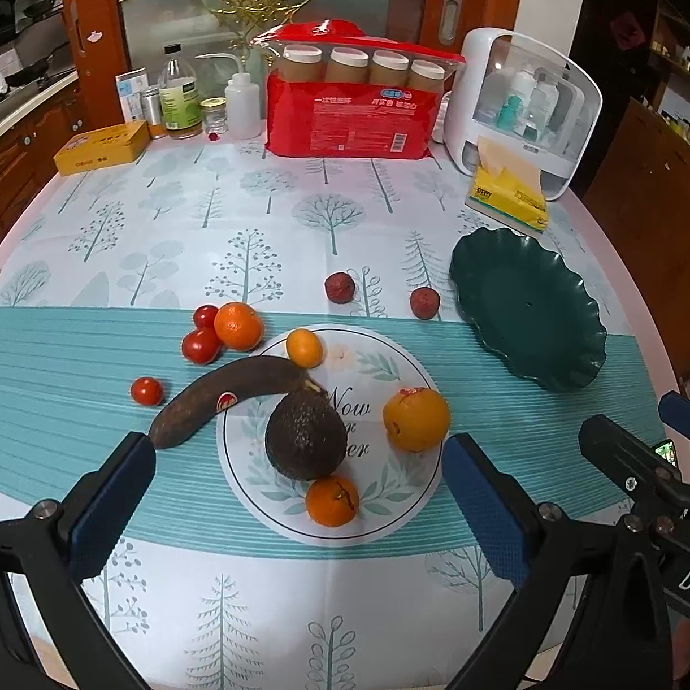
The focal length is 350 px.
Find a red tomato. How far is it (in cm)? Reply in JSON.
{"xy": [200, 346], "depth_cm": 29.8}
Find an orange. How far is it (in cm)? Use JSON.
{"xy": [417, 415], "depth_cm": 24.5}
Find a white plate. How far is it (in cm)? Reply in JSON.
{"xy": [364, 367], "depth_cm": 31.8}
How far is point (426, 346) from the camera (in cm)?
33.0
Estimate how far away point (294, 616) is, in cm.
20.0
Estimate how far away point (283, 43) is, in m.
0.348
